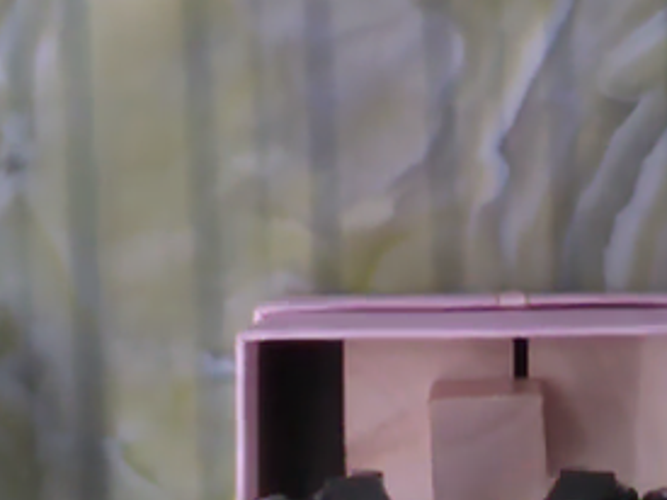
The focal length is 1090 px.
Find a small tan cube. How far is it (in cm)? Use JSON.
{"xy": [486, 411], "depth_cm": 29.0}
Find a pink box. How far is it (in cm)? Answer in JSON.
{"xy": [653, 367], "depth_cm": 30.5}
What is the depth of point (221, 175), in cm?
36.1
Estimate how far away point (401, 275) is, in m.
0.362
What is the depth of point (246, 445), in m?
0.289
